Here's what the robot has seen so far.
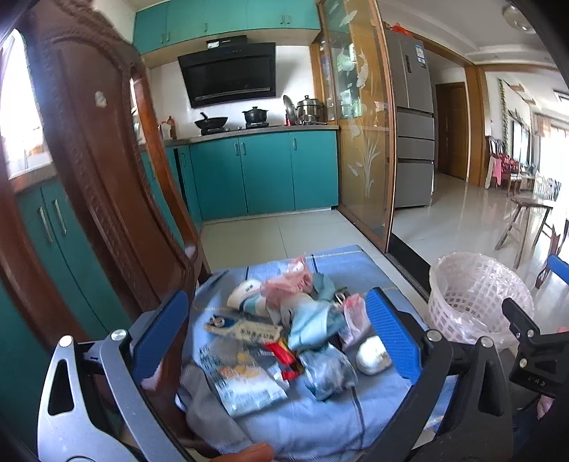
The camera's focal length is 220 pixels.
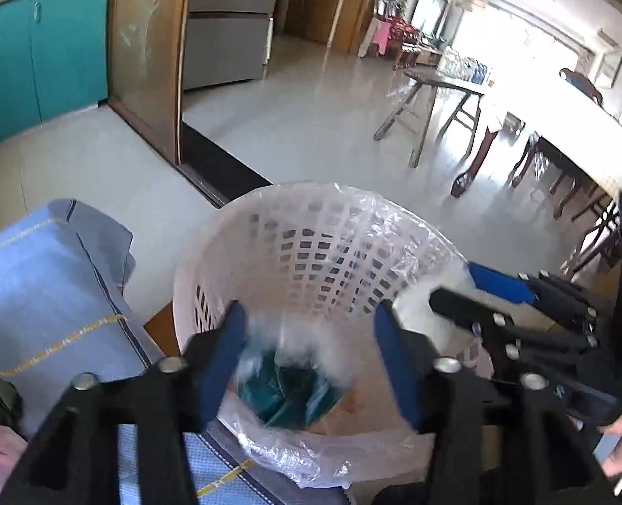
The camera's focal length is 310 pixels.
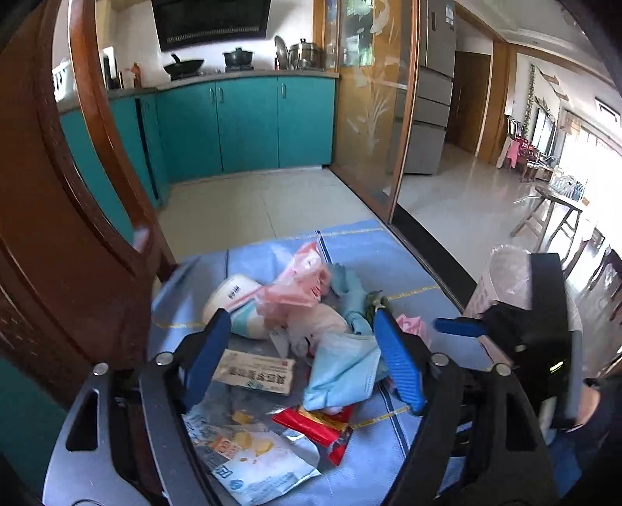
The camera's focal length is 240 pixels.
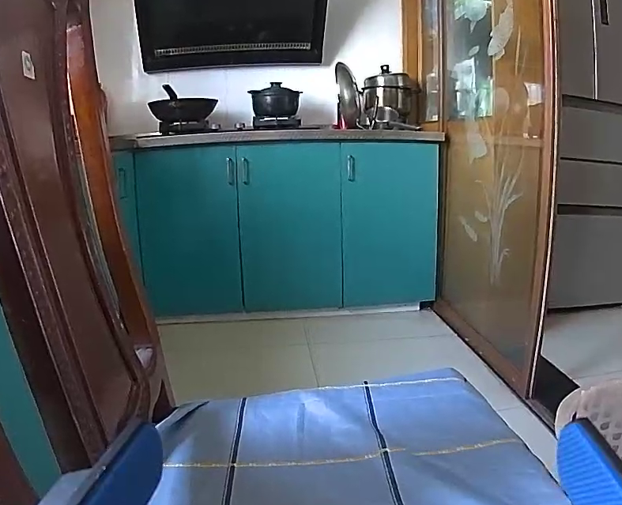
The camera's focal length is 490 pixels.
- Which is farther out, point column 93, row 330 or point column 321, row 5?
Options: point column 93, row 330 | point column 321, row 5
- point column 321, row 5
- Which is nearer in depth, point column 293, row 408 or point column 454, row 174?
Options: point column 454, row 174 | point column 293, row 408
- point column 293, row 408
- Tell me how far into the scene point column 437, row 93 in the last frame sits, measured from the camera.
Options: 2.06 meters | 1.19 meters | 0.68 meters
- 2.06 meters
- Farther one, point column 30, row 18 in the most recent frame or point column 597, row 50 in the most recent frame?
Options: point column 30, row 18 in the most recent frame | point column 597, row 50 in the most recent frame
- point column 597, row 50 in the most recent frame
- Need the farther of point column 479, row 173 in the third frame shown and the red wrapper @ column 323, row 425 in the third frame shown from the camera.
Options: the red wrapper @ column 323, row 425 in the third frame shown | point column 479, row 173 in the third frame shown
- point column 479, row 173 in the third frame shown
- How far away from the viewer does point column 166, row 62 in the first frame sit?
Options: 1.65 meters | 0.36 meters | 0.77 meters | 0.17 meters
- 1.65 meters
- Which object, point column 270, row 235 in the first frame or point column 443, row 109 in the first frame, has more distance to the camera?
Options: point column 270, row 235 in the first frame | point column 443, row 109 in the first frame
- point column 443, row 109 in the first frame
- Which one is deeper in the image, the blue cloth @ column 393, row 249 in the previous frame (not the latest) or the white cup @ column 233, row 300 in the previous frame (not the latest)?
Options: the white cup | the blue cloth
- the blue cloth
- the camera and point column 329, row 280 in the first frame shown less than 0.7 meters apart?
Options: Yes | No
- Yes
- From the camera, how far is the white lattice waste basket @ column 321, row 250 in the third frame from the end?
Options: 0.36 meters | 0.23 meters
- 0.36 meters
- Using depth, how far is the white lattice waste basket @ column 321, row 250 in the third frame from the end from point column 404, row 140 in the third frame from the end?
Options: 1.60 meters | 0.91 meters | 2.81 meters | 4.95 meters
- 1.60 meters
